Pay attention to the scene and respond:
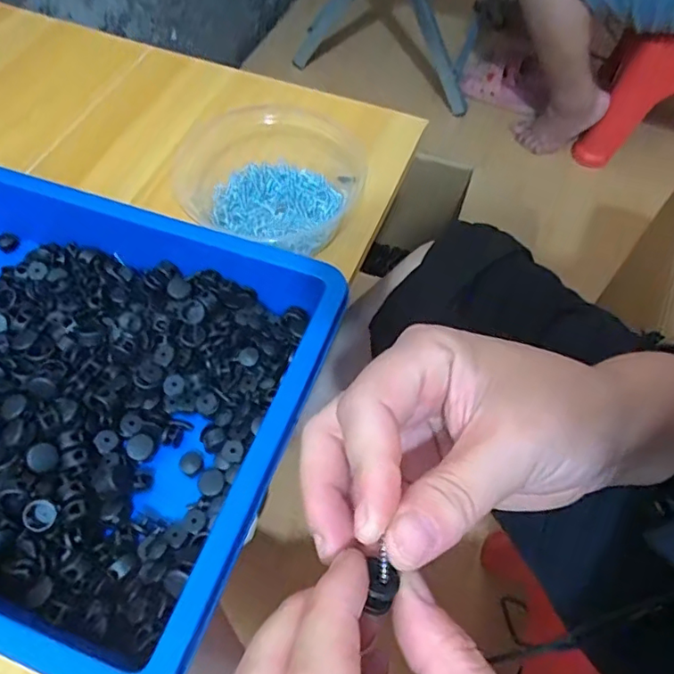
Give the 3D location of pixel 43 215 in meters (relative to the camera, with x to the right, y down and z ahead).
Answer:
(-0.214, -0.089, 0.409)

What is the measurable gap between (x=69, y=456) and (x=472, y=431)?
248 millimetres

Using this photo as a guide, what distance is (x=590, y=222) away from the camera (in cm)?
124.2

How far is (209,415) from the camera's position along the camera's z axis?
35.5 centimetres

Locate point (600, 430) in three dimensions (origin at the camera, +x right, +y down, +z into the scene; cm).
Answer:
(8.8, 3.1, 18.7)

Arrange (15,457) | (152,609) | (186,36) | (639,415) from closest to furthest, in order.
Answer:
1. (639,415)
2. (152,609)
3. (15,457)
4. (186,36)

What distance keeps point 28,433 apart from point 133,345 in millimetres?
76

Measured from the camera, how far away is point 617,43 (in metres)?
1.210

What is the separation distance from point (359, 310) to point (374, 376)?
350 millimetres

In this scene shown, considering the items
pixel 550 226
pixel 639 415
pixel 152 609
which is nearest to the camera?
pixel 639 415

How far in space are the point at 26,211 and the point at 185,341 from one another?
0.171 meters

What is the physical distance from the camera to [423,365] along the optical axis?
18.2cm

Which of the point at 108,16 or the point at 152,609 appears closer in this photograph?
the point at 152,609

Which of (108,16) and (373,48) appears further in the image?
(373,48)

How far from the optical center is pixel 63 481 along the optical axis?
1.047 ft

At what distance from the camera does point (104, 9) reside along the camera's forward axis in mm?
932

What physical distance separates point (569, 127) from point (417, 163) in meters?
0.562

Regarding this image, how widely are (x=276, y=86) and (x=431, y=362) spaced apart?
446mm

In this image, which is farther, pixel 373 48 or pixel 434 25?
pixel 373 48

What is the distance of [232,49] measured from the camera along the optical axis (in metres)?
1.529

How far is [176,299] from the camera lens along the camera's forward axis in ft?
1.244

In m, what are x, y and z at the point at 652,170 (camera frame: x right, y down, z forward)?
(0.688, -0.363, 1.226)

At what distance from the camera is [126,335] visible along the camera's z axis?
34.9 cm
